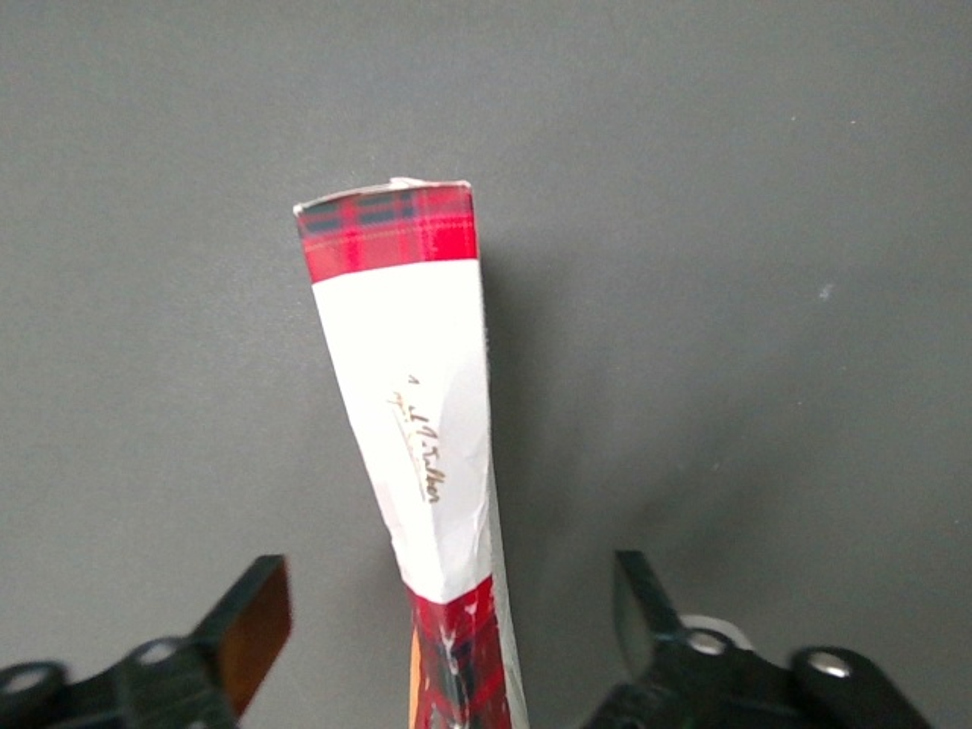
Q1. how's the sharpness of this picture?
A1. it's a bit soft and grainy, but the main object is still easy to make out.

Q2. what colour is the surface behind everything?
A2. grey

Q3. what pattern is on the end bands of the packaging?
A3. tartan plaid

Q4. State the distance between the gripper fingertips and the box @ (410, 410). Use a full sentence.
A4. The distance from the fingertips to the box @ (410, 410) is 5.8 centimeters.

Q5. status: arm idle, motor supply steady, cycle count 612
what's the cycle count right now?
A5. 612 cycles

